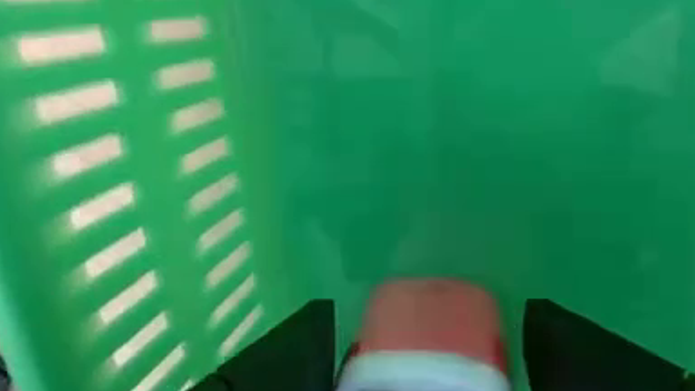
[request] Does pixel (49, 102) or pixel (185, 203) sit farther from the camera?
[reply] Pixel (185, 203)
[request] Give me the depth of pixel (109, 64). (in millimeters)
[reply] 86 millimeters
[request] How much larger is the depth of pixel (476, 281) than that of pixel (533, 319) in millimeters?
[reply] 26 millimeters
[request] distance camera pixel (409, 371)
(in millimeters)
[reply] 85 millimeters
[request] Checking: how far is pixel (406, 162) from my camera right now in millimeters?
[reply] 118 millimeters
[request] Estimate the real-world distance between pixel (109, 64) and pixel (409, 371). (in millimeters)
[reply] 62 millimeters
